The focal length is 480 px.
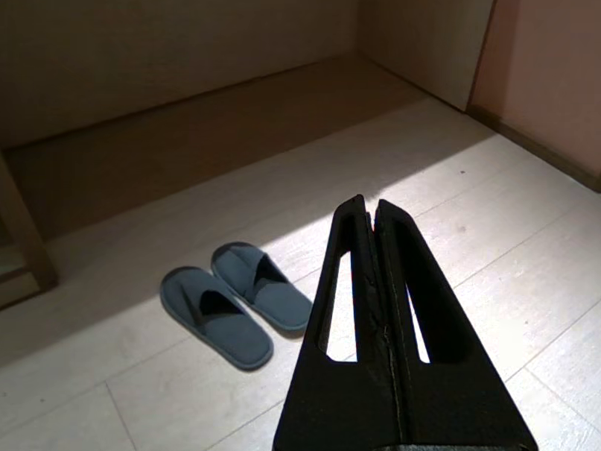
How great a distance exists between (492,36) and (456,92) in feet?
0.667

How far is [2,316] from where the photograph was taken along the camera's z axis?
909 millimetres

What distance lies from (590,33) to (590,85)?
0.118 metres

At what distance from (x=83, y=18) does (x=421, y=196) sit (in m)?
0.931

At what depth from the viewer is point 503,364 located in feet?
2.711

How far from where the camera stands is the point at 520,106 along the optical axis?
1297mm

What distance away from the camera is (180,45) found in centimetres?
138.2

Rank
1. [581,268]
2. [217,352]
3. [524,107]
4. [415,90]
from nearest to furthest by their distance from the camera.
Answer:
[217,352]
[581,268]
[524,107]
[415,90]

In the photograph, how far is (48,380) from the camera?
0.815 metres

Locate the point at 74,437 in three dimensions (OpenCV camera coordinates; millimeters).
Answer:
(-339, 320, 743)

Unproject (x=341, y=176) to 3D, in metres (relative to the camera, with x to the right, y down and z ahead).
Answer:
(0.107, -0.125, 1.222)

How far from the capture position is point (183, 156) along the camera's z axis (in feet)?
4.195

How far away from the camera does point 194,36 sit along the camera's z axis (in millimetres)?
1392

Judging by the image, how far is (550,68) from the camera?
1.182 metres

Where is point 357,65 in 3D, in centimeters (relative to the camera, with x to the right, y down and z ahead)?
(20.2, -55.4, 166.6)

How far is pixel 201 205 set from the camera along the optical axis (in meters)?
1.136

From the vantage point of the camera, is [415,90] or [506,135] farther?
[415,90]

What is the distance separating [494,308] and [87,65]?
1147mm

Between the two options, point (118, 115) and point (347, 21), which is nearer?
point (118, 115)

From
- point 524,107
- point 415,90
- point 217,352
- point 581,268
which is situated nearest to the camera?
point 217,352

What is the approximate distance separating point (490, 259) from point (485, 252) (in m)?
0.022

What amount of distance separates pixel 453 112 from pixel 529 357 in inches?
33.93

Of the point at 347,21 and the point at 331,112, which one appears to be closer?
the point at 331,112
